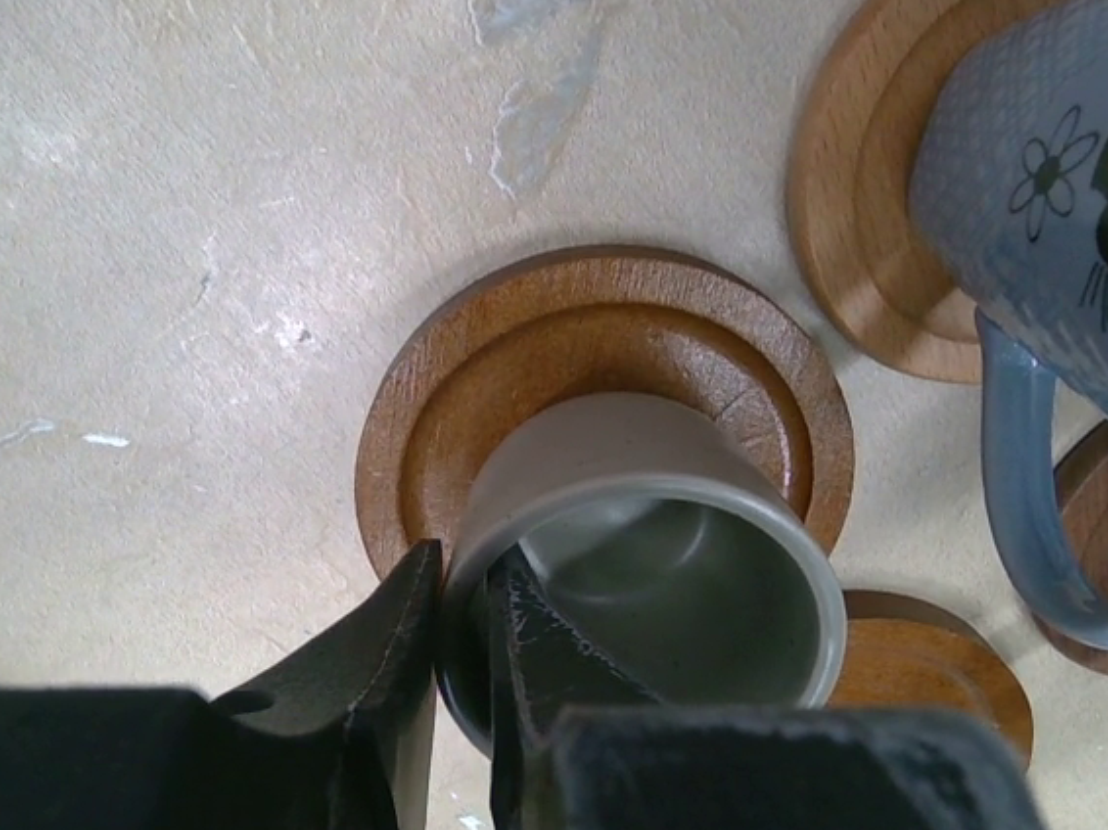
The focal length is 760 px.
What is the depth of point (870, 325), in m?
0.156
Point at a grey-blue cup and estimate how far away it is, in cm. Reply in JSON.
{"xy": [1018, 175], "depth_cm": 10.1}
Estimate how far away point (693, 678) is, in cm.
14.8
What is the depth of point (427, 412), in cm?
16.0
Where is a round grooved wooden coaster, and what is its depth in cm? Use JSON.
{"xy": [887, 292], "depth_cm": 15.3}
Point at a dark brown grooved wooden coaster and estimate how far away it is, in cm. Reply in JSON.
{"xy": [915, 654], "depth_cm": 19.0}
